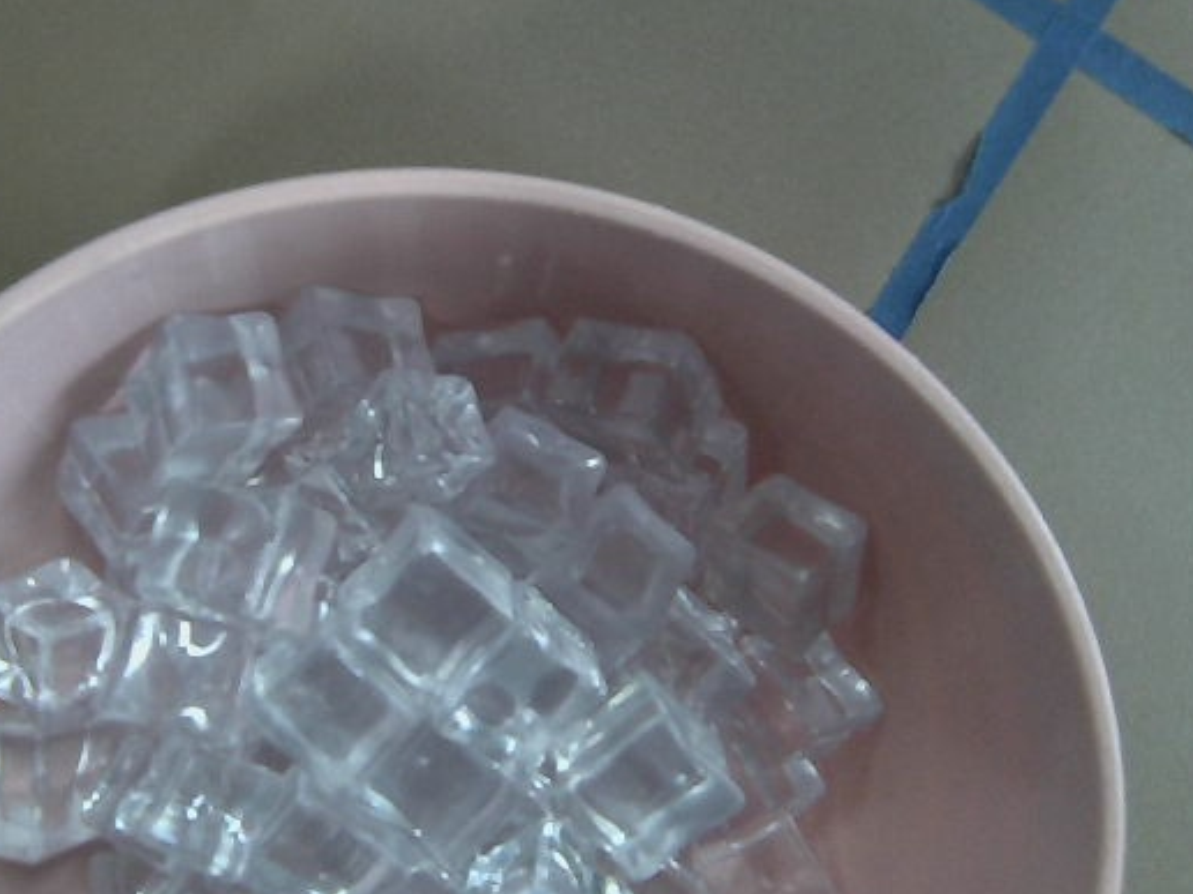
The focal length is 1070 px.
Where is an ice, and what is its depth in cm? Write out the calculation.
Pixel: (648, 784)
Edge pixels: (592, 837), (703, 725)
Size in the image = sqrt((703 - 592)**2 + (837 - 725)**2) = 158 px
Physical size ~ 2.8 cm
Distance = focal length * physical size / size in the image = 1070 * 2.8 / 158 = 19.0 cm
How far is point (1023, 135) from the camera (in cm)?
23.9
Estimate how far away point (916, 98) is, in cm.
23.7
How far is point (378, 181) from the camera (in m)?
0.14
